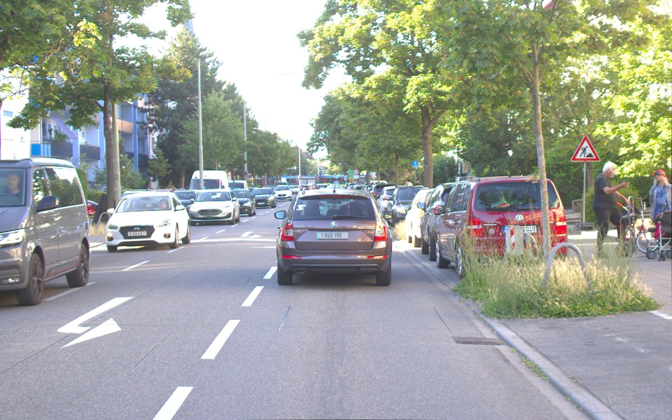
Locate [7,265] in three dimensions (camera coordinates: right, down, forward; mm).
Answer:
(-4167, 764, 15324)

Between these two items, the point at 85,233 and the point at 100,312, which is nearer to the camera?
the point at 100,312

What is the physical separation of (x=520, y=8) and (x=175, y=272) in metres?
8.98

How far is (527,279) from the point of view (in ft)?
46.0

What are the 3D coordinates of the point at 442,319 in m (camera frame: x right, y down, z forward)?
(1.28, 1.32, 14.08)

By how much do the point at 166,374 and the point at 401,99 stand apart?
2465cm

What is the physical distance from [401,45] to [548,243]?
17.8 m

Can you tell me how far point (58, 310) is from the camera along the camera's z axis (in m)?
14.8

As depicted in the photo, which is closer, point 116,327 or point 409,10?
point 116,327

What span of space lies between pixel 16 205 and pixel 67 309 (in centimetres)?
192

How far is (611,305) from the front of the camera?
45.2ft

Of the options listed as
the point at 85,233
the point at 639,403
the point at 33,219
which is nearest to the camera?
the point at 639,403

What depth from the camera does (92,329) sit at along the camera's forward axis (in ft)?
40.8

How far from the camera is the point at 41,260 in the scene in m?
15.6

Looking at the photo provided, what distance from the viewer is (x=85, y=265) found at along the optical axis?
18131mm

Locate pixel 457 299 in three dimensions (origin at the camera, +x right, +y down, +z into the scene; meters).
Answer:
(1.70, 1.27, 16.44)

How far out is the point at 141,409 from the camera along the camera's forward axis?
8.21 meters

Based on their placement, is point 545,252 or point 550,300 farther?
point 545,252

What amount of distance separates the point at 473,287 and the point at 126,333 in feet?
20.9

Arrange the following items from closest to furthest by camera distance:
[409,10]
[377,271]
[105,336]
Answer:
[105,336], [377,271], [409,10]

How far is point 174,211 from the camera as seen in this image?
3091 centimetres

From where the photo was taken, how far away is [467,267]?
62.9 feet

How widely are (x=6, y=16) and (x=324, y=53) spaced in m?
12.4
